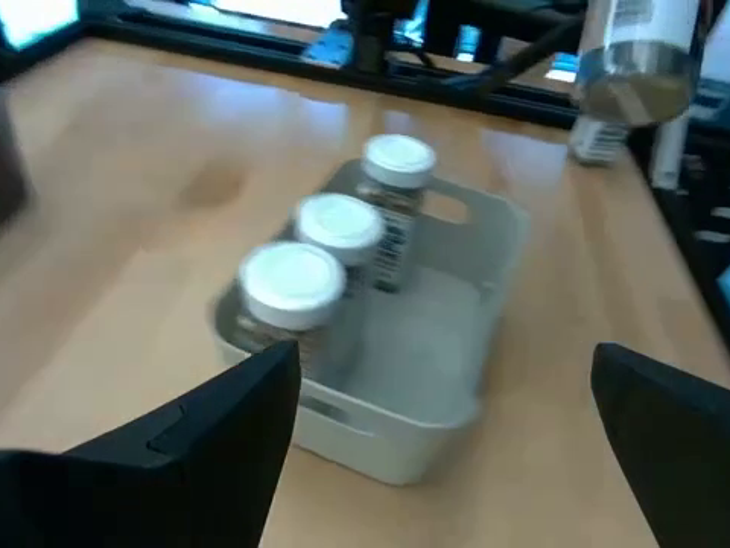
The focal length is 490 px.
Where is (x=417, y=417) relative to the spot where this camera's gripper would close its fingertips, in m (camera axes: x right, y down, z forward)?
(0.017, 0.069, 0.195)

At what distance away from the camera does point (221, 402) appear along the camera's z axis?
0.075 m

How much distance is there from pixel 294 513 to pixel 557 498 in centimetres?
14.9

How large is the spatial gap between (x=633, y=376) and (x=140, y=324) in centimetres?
31.9

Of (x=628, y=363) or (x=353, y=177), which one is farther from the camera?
(x=353, y=177)

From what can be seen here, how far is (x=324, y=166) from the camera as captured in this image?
500 millimetres

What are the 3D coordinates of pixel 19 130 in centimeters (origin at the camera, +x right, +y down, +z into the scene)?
(-33.1, -13.8, 48.6)

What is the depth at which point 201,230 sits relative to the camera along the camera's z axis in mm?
410

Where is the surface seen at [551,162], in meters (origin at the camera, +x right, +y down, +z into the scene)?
(0.218, -0.131, 0.565)

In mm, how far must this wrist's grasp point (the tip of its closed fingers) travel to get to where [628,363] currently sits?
39

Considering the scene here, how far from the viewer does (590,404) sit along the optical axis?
0.326 meters

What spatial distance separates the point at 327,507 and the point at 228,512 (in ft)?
0.684

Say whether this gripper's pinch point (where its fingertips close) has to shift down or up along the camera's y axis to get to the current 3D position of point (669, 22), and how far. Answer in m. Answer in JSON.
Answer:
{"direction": "up", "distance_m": 0.117}

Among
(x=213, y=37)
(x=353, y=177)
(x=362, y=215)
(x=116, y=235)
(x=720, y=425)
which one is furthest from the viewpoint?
(x=213, y=37)

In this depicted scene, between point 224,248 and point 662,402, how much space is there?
36.0cm

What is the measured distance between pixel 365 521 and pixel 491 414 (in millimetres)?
106

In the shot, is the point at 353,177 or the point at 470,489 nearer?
the point at 470,489

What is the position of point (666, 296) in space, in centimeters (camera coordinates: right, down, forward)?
(26.4, 1.9, 41.6)

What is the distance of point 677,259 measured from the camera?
1.501 feet

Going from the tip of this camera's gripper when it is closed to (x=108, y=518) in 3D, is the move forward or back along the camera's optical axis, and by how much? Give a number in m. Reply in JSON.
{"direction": "back", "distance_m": 0.060}

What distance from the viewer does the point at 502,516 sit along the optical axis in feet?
0.872

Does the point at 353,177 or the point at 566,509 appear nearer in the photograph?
the point at 566,509

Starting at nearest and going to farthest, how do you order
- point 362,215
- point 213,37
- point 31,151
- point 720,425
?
point 720,425 < point 362,215 < point 31,151 < point 213,37

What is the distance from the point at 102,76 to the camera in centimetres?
58.4

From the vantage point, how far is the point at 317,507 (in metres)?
0.261

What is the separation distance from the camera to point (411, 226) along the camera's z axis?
331mm

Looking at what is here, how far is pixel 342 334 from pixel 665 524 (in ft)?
0.663
